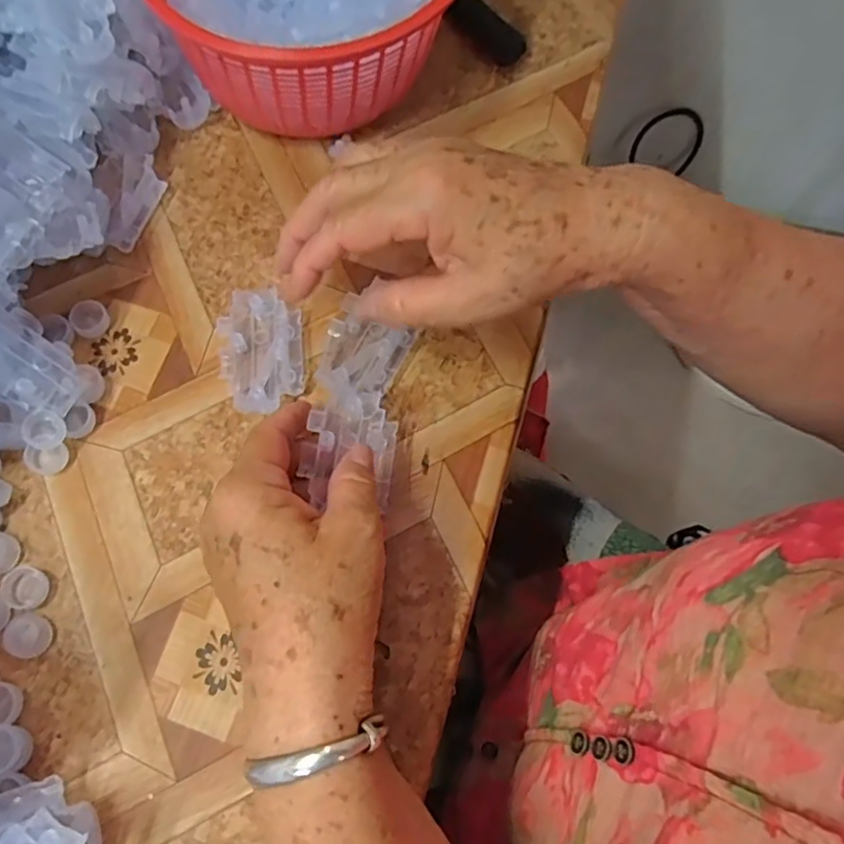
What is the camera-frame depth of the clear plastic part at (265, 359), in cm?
34.5
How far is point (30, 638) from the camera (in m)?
0.30
